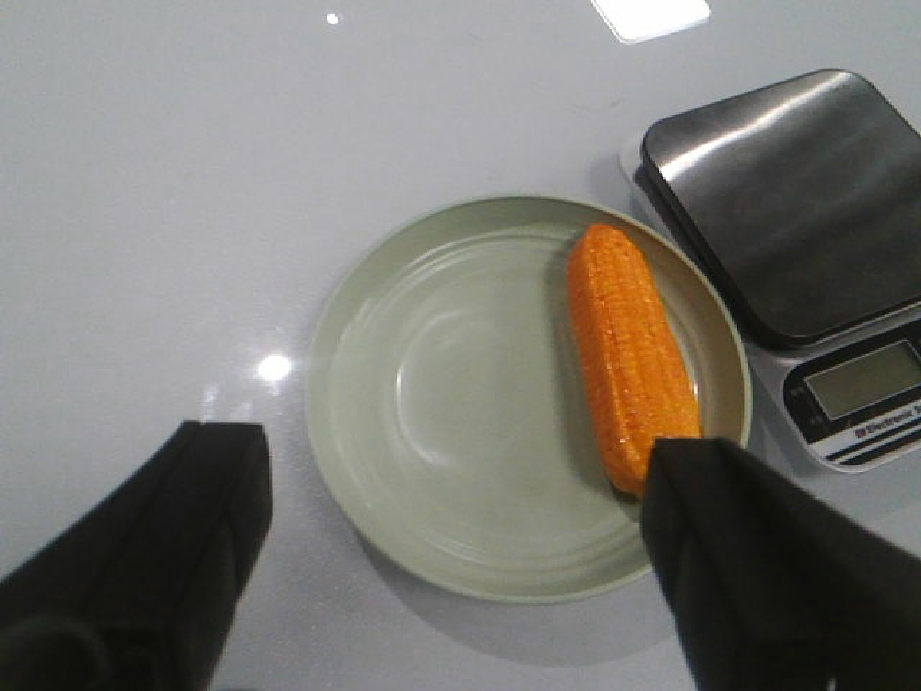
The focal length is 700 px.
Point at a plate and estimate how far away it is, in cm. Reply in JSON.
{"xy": [448, 387], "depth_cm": 33.7}
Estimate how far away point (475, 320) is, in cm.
35.5
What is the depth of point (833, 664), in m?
0.072
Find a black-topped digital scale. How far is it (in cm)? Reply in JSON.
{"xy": [792, 200], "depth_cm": 35.0}
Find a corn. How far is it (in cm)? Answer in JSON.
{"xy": [626, 354], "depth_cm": 30.4}
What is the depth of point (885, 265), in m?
0.330
